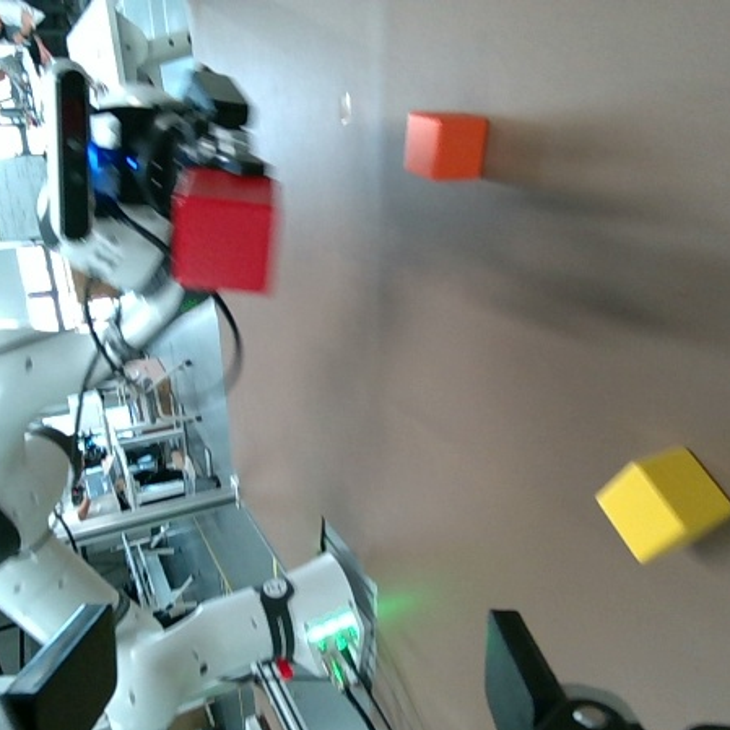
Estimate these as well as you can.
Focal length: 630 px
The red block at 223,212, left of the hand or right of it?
Left
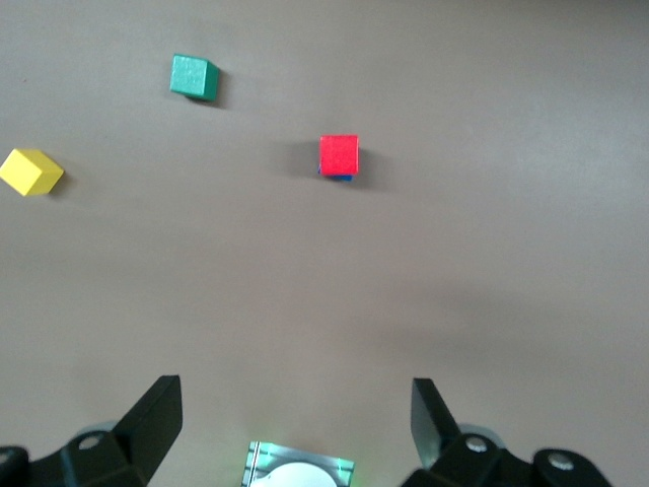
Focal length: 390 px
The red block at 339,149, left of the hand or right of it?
Right
